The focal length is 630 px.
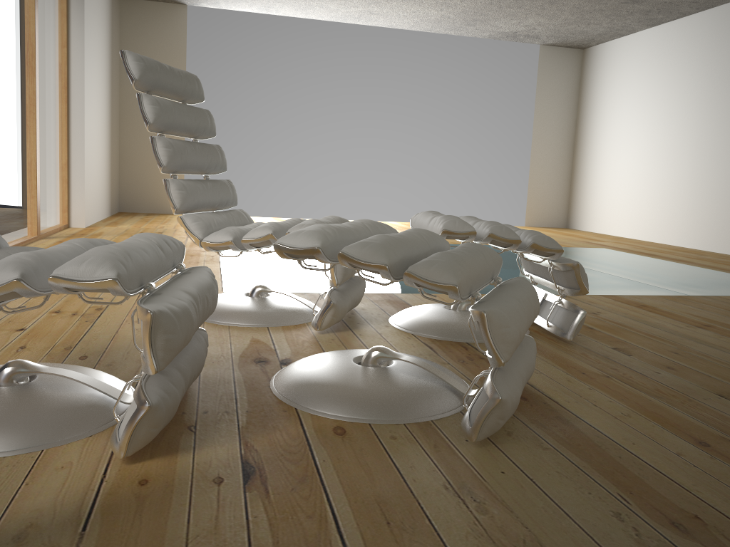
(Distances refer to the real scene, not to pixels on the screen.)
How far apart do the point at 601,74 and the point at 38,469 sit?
842 centimetres

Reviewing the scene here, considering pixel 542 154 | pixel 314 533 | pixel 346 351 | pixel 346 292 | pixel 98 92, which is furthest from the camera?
pixel 542 154

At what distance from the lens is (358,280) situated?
2.66m

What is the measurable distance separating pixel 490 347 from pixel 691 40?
6.72 m

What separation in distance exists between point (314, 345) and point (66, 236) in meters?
3.40

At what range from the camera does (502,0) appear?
652cm

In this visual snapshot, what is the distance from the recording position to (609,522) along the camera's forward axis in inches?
42.2

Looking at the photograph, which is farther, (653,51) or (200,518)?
(653,51)

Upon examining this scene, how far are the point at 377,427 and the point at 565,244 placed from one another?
5.27m

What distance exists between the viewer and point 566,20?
717cm

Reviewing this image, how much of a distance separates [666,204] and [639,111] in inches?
48.8

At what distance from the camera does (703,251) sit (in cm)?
639

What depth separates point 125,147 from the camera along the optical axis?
742cm

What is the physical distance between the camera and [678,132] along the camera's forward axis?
6842mm

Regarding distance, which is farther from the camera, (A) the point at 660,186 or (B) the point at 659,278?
(A) the point at 660,186

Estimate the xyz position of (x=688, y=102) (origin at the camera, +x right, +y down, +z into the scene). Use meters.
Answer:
(3.43, -1.61, 6.71)

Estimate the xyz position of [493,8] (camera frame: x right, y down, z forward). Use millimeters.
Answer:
(1391, -2666, 6832)

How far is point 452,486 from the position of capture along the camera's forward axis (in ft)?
3.83

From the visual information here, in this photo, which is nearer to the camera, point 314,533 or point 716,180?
point 314,533

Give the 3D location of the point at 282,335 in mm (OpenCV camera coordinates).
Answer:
(-285, 282, 2189)

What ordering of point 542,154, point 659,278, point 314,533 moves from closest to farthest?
point 314,533 → point 659,278 → point 542,154

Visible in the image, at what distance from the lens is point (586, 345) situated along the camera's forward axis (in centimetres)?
227

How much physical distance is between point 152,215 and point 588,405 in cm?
642
